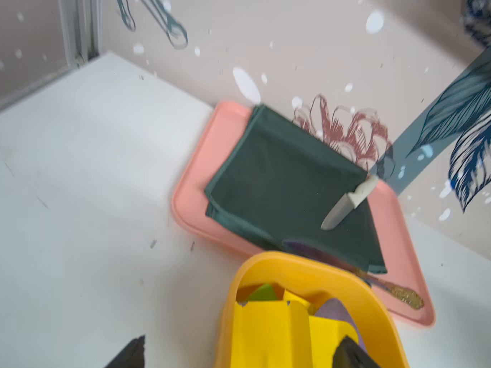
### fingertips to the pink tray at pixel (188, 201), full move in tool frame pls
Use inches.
2.4 inches left, 1.1 inches down, 7.5 inches forward

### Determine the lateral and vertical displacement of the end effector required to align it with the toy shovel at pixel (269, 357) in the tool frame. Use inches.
0.8 inches right, 3.3 inches down

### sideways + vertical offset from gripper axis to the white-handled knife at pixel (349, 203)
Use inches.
6.9 inches right, 3.1 inches down

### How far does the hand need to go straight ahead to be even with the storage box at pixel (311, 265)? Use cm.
10.9 centimetres

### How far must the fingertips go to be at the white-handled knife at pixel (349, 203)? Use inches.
13.7 inches

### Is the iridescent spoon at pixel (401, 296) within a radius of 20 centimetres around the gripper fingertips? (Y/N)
N

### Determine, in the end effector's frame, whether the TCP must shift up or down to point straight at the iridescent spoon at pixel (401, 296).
down

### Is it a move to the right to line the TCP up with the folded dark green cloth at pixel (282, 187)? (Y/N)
Y

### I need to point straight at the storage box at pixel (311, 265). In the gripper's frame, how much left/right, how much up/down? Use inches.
2.4 inches right, 2.0 inches down

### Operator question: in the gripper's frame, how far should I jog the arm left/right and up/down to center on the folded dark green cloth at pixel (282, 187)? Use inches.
2.3 inches right, 1.7 inches down

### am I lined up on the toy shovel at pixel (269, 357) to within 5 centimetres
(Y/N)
N

